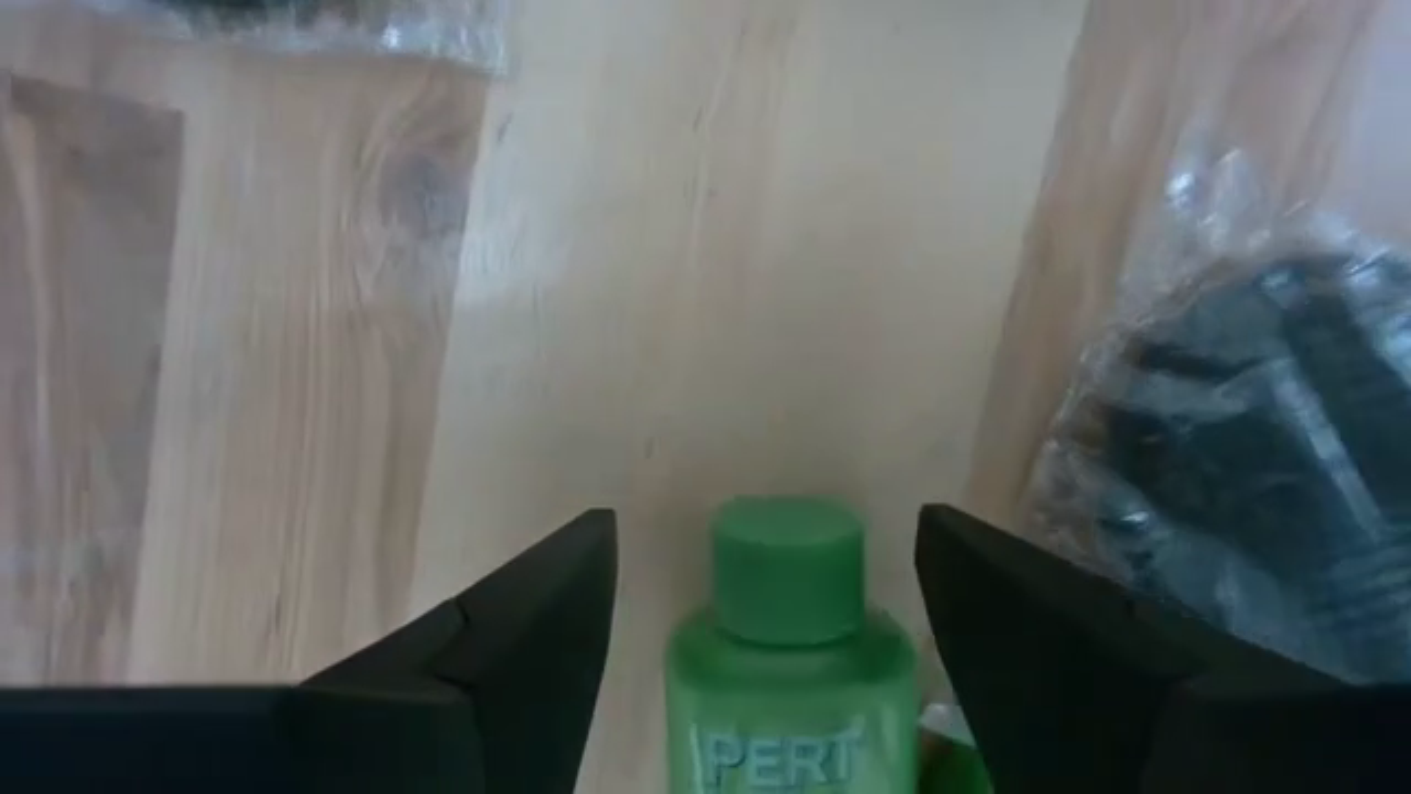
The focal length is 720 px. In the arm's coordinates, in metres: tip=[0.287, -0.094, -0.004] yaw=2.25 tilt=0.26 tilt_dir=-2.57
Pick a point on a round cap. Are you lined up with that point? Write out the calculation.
Round cap: at (785, 539)
Where the gripper would land: (776, 529)
Offset right in the picture ≈ 0.000 m
Offset up in the picture ≈ 0.001 m
Picture right, in the arm's axes = (cos(yaw), sin(yaw)) = (cos(2.25), sin(2.25)) = (-0.628, 0.778)
Picture up, in the arm's axes = (-sin(yaw), cos(yaw)) = (-0.778, -0.628)
Move = offset right × picture right + offset up × picture up = 0.000 × (-0.628, 0.778) + 0.001 × (-0.778, -0.628) = (-0.001, -0.001) m
New position = tip + move = (0.287, -0.094) + (-0.001, -0.001) = (0.286, -0.095) m
Distance to move = √((-0.001)² + (-0.001)²) = 0.001 m
Lined up (within 0.02 m)? 0.001 < 0.02, so yes
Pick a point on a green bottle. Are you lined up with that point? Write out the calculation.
Green bottle: at (790, 664)
Where the gripper would land: (776, 529)
Offset right in the picture ≈ 0.000 m
Offset up in the picture ≈ -0.016 m
Picture right, in the arm's axes = (cos(yaw), sin(yaw)) = (cos(2.25), sin(2.25)) = (-0.628, 0.778)
Picture up, in the arm's axes = (-sin(yaw), cos(yaw)) = (-0.778, -0.628)
Move = offset right × picture right + offset up × picture up = 0.000 × (-0.628, 0.778) + (-0.016) × (-0.778, -0.628) = (0.012, 0.010) m
New position = tip + move = (0.287, -0.094) + (0.012, 0.010) = (0.299, -0.084) m
Distance to move = √(0.012² + 0.010²) = 0.016 m
Lined up (within 0.02 m)? 0.016 < 0.02, so yes
